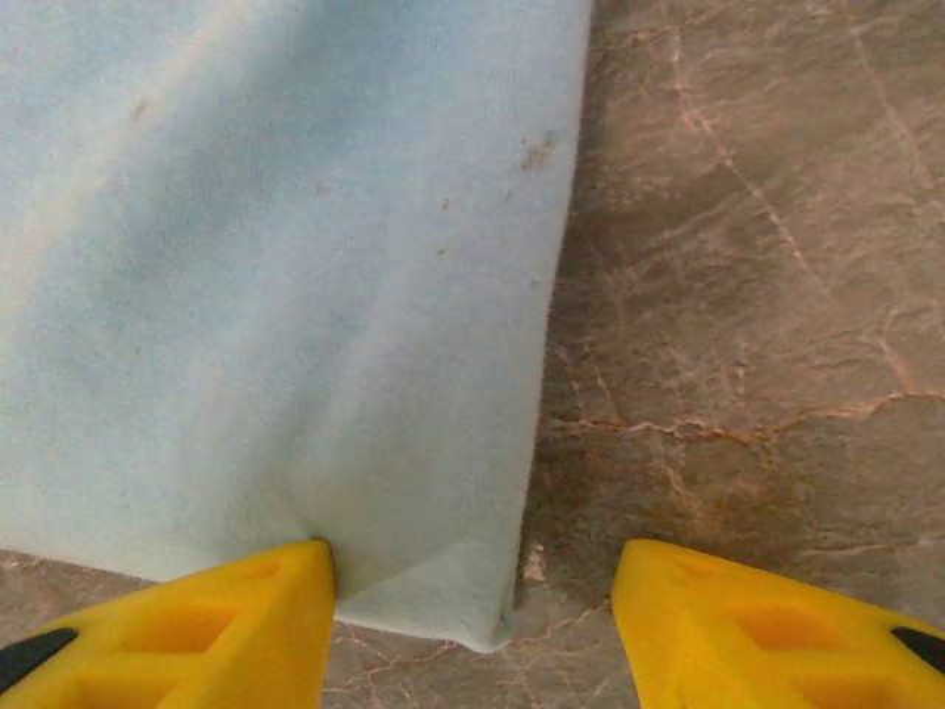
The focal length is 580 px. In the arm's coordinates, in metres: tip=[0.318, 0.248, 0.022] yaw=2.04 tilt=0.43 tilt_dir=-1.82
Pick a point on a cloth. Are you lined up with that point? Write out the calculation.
Cloth: at (284, 214)
Where the gripper would land: (480, 566)
Offset right in the picture ≈ -0.030 m
Offset up in the picture ≈ 0.056 m
Picture right, in the arm's axes = (cos(yaw), sin(yaw)) = (cos(2.04), sin(2.04)) = (-0.452, 0.892)
Picture up, in the arm's axes = (-sin(yaw), cos(yaw)) = (-0.892, -0.452)
Move = offset right * picture right + offset up * picture up = -0.030 * (-0.452, 0.892) + 0.056 * (-0.892, -0.452) = (-0.036, -0.052) m
Target = tip + move = (0.318, 0.248) + (-0.036, -0.052) = (0.282, 0.196) m
Distance to move = sqrt((-0.036)^2 + (-0.052)^2) = 0.063 m
Lined up (within 0.02 m)? 0.063 >= 0.02, so no
